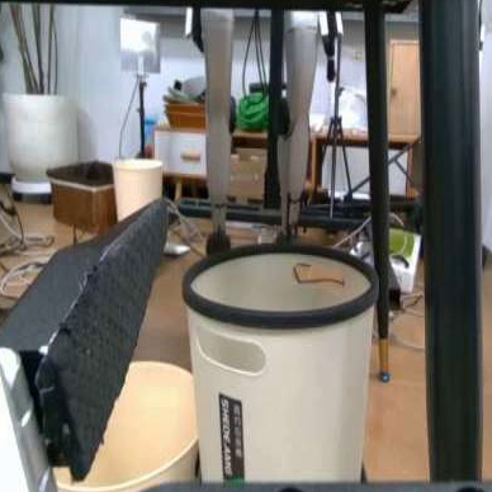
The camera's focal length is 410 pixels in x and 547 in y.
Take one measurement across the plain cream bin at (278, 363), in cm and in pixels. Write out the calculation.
True size ≈ 18.7 cm
Edges: (193, 363), (368, 363)
Size in the image = 368 - 193 = 175 px
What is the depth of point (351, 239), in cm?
193.5
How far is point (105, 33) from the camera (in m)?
2.696
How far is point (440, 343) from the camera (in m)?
0.356
